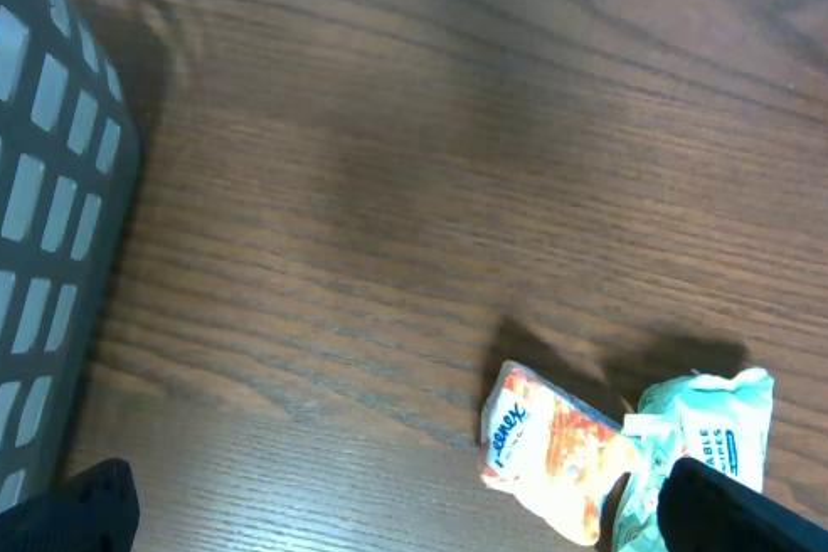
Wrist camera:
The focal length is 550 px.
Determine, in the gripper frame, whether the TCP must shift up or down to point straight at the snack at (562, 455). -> It's down.
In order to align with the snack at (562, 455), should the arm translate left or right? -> The answer is right.
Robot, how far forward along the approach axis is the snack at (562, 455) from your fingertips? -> 0.095 metres along the approach axis.
